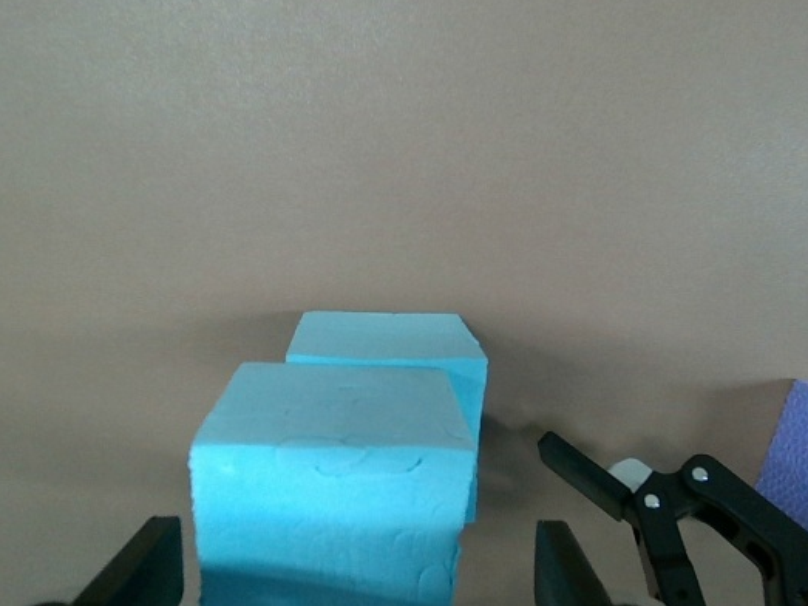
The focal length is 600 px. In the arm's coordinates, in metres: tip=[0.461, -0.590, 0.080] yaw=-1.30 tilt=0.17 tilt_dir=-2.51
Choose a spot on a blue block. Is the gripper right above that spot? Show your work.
Blue block: at (329, 337)
Spot straight below the gripper: (361, 533)
Gap right in the image ≈ -0.010 m
Gap up in the image ≈ 0.040 m
Image right, in the arm's axes = (cos(yaw), sin(yaw)) = (cos(-1.30), sin(-1.30)) = (0.267, -0.964)
Image up, in the arm's axes = (-sin(yaw), cos(yaw)) = (0.964, 0.267)
Move = gap right × image right + gap up × image up = -0.010 × (0.267, -0.964) + 0.040 × (0.964, 0.267) = (0.036, 0.020) m
Goal = tip + move = (0.461, -0.590) + (0.036, 0.020) = (0.497, -0.570) m
Length of the move = √(0.036² + 0.020²) = 0.041 m
Lined up (within 0.02 m)? 0.041 ≥ 0.02, so no
